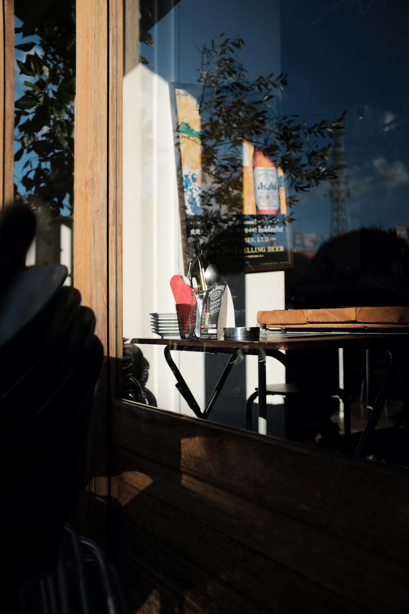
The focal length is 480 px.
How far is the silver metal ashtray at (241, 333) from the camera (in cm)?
133.1
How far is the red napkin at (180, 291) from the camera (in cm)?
153.1
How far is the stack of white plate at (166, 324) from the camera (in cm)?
151.8
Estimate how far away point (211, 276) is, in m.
1.63
